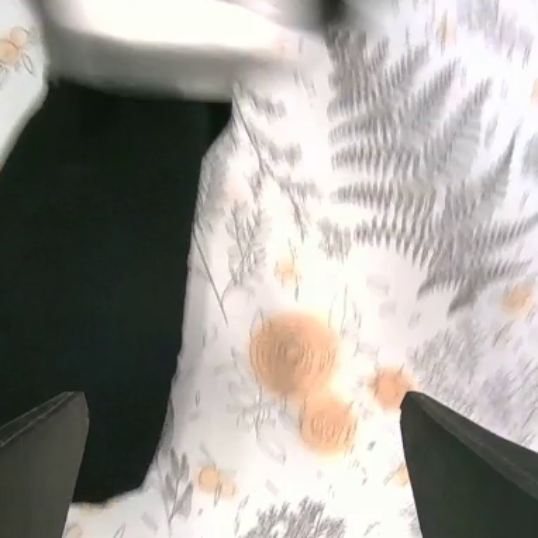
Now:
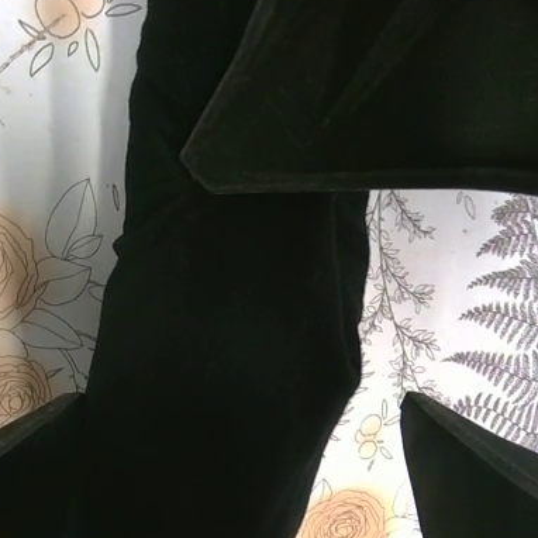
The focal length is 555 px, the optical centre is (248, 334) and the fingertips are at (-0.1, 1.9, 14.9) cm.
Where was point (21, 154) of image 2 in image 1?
[2, 133]
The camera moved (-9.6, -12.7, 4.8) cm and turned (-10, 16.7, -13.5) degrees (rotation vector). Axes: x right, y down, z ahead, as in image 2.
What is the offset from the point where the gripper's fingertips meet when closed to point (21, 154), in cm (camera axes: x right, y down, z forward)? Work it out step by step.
Same point in image 1: (2, 133)
Lens distortion: small
Without the rotation = (2, 133) rotated by (10, -16.7, 13.5) degrees = (-178, -134)
Shift in y = -134 - 154 = -288 px
Pixels from centre = -134 - 334 = -468 px
Depth = (focal length * move down - pixels from centre * move ahead) / shift = (555 * (-12.7) - (-468) * 4.8) / (-288) = (-7048.5 - (-2246.4)) / (-288) = -4802.1 / (-288) = 16.7 cm
Right of the camera = (x - centre x) * depth / focal length = (21 - 248) * 16.7 / 555 = -6.8 cm
Down from the camera = (y - centre y) * depth / focal length = (154 - 334) * 16.7 / 555 = -5.4 cm
From the fingertips = (right, down, depth) - fingertips = (-6.8, -5.4, 16.7) - (-0.1, 1.9, 14.9) = (-6.7, -7.3, 1.8) cm
Would the fingertips close on that exact spot? no
